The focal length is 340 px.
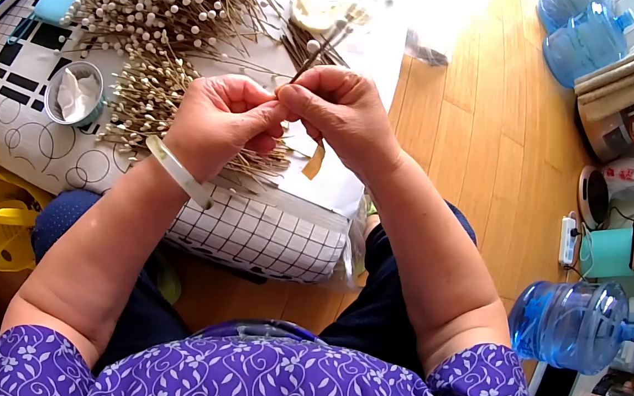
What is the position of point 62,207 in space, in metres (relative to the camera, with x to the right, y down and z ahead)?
(-0.261, 0.018, 0.280)

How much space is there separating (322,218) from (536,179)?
100.4 centimetres

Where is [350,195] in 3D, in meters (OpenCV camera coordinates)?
(0.043, -0.003, 0.430)

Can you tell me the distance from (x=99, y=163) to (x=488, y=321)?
0.46 meters

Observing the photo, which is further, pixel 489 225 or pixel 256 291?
pixel 489 225

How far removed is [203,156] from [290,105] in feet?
0.27

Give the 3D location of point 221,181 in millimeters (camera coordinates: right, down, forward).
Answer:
(-109, -18, 376)

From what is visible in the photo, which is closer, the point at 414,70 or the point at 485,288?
the point at 485,288

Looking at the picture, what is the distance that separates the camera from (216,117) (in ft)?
0.80

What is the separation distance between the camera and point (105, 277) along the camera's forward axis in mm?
233

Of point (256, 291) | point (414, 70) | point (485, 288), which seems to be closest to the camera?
point (485, 288)

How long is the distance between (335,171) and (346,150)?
0.456 feet

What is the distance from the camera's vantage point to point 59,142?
32.9 cm

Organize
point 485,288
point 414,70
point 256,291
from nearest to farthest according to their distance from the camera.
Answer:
point 485,288, point 256,291, point 414,70

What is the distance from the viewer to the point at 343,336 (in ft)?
1.41

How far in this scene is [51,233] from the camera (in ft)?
0.87

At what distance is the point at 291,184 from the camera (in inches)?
15.76

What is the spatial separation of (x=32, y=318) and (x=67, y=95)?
26.9 centimetres

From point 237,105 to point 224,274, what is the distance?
54.3cm

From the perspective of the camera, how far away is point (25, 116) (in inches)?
12.44

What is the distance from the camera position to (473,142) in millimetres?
968

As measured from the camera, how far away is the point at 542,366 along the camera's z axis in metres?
0.91

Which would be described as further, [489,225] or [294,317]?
[489,225]
